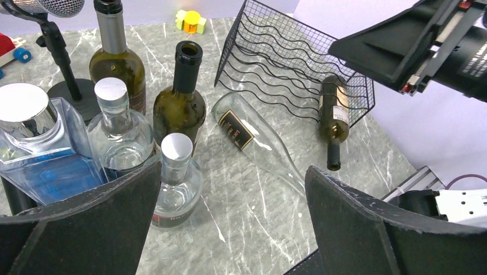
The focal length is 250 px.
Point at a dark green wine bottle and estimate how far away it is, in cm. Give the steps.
Pixel: (333, 127)
Opposite edges: (319, 122), (349, 122)
Span in the image = 349 − 319 = 30 px
True span ≈ 7.2 cm
Depth = focal length × true span / span in the image = 250 × 7.2 / 30 = 60.0 cm
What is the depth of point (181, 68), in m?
0.279
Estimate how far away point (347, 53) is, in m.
0.262
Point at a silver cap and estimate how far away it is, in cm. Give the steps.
Pixel: (27, 111)
Opposite edges: (28, 84), (28, 137)
Span in the image = 137 − 84 = 53 px
True span ≈ 3.8 cm
Depth = focal length × true span / span in the image = 250 × 3.8 / 53 = 17.9 cm
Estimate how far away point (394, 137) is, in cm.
78.4
